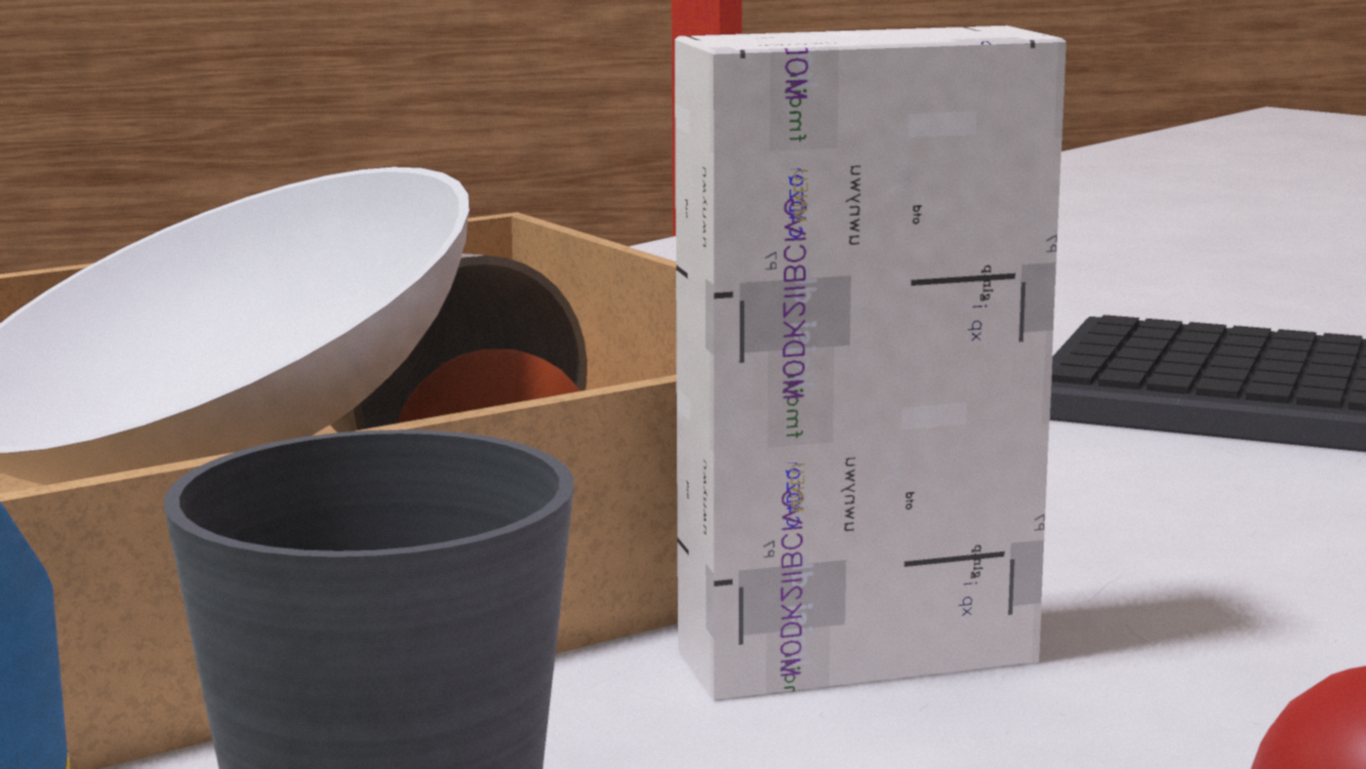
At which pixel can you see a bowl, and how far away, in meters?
[229, 326], 0.701 meters

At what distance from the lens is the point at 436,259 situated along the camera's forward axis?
23.56 inches

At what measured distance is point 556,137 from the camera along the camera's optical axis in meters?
3.534

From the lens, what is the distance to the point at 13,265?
3.402 m

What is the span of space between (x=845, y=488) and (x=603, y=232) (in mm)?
3053

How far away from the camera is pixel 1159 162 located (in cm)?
144.2

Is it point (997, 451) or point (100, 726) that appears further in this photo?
point (997, 451)

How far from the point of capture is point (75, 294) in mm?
697

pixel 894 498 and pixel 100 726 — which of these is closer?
pixel 100 726

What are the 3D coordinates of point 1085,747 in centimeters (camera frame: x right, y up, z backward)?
(10.4, -9.4, -53.8)

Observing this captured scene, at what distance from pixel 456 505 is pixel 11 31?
10.106 feet

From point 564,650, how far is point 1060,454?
0.852 feet

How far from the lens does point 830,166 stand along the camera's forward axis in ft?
1.759

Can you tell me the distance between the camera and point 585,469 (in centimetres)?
59.2

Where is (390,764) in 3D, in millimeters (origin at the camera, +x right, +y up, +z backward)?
(-57, -74, -402)

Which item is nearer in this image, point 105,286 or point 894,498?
point 894,498

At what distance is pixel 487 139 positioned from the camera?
11.517ft

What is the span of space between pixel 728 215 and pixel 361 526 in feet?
0.431
